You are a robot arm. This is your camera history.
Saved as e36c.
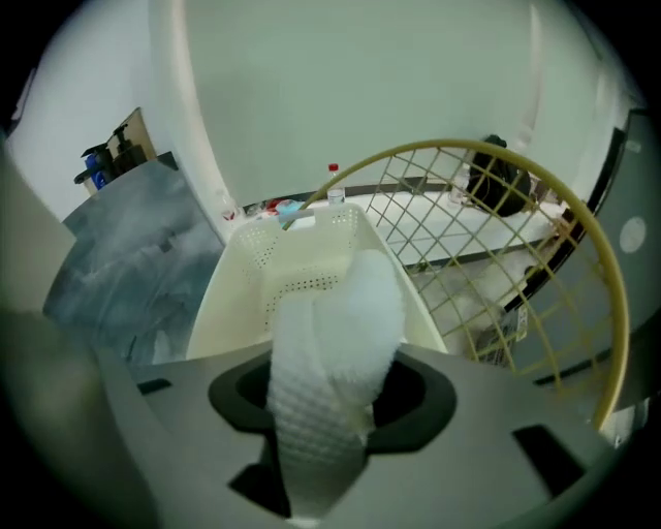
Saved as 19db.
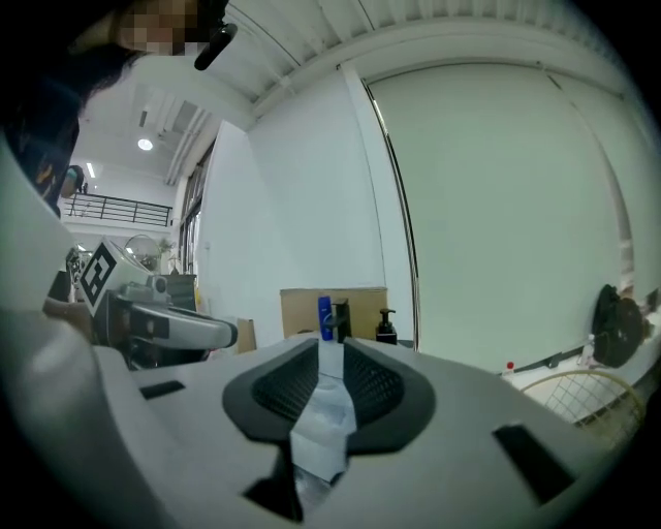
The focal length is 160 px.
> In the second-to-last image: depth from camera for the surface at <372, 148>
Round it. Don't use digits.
fifty-four centimetres
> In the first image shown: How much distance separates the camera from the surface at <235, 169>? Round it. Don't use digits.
forty-nine centimetres
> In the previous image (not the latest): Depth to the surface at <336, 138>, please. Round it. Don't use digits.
fifty centimetres
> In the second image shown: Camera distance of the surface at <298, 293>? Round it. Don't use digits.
eighty centimetres
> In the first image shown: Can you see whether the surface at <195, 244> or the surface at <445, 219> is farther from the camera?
the surface at <445, 219>
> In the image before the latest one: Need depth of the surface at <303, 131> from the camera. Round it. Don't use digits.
forty-six centimetres
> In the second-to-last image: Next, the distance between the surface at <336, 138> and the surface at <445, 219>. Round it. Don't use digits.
fifty-nine centimetres
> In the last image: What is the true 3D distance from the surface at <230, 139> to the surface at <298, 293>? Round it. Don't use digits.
two hundred twenty-eight centimetres
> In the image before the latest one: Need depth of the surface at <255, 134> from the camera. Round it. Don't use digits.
forty-three centimetres
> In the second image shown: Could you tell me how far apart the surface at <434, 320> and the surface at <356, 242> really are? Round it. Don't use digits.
fifty-one centimetres
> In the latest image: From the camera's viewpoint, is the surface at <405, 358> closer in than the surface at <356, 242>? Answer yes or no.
yes
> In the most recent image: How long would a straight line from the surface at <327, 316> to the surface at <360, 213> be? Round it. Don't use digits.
forty-six centimetres
